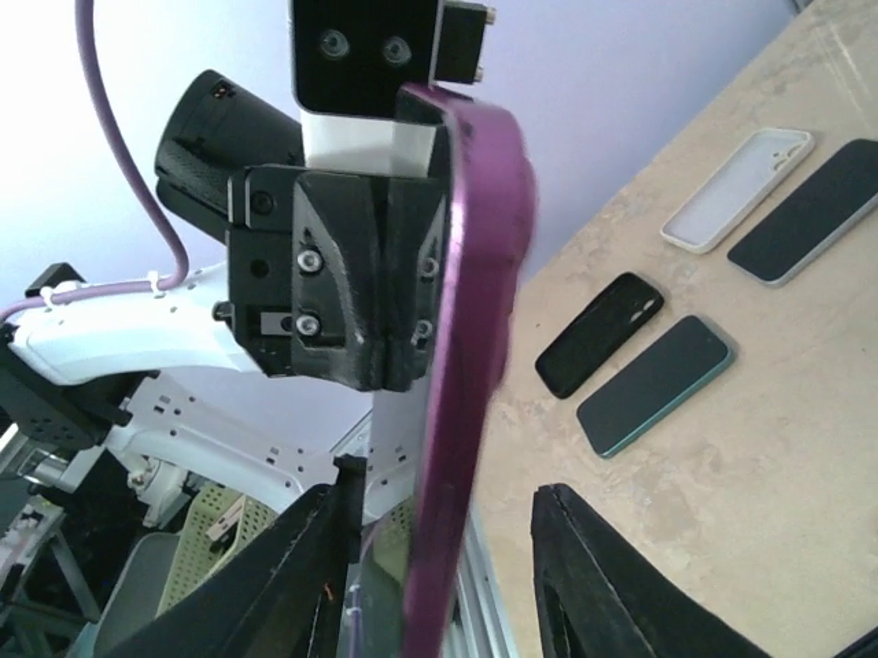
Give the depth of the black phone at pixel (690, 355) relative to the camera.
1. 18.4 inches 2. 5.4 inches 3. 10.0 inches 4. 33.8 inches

1

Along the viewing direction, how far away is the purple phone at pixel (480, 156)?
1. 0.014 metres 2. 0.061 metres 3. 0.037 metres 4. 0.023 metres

2

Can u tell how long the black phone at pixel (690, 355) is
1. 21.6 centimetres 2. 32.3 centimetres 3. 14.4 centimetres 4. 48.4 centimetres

3

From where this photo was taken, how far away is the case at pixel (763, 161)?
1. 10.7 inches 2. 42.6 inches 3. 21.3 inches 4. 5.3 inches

3

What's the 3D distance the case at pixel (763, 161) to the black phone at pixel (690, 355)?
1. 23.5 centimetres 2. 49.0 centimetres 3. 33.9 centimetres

1

